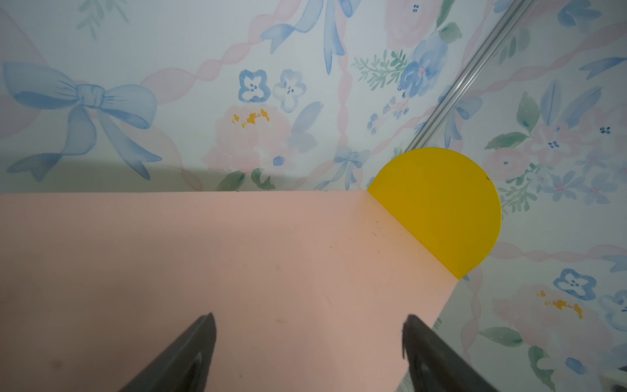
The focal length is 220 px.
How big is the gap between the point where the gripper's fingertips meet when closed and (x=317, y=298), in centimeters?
8.6

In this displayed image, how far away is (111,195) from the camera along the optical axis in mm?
154

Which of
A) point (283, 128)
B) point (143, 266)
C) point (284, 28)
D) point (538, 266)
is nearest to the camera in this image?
point (143, 266)

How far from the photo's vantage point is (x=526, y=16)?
1.856 feet

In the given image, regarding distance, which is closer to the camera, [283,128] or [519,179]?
[283,128]

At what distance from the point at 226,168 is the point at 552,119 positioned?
774mm

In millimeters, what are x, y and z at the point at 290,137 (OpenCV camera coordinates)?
(-41, -136, 499)

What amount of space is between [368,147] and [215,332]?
64.1 cm

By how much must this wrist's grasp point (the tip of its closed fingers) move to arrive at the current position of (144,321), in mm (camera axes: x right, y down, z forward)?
(-84, 7, 19)

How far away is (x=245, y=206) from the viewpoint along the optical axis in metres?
0.216

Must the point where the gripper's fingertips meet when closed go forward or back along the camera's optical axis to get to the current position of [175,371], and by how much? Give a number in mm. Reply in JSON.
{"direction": "back", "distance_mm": 27}

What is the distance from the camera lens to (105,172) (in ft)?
1.177

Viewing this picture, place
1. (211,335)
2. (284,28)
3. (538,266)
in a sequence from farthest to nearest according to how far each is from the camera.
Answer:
(538,266) → (284,28) → (211,335)

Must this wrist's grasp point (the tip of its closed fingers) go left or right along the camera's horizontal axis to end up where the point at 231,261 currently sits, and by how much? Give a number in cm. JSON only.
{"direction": "left", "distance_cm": 5.6}

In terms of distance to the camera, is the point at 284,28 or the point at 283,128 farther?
the point at 283,128

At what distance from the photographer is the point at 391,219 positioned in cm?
37.3

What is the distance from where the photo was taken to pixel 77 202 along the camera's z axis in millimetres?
139

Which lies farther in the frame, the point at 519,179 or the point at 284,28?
the point at 519,179

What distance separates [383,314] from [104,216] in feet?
0.744

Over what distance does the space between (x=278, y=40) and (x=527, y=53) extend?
25.65 inches

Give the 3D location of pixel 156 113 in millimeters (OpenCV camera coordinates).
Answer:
(-239, -130, 345)

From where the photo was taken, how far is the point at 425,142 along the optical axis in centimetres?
74.0

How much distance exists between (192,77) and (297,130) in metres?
0.224

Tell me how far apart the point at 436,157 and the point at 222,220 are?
32.4 cm

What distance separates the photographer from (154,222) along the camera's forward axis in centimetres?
15.5

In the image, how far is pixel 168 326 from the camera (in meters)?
0.117

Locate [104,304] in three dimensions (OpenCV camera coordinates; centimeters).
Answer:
(-10.3, 4.9, 11.0)
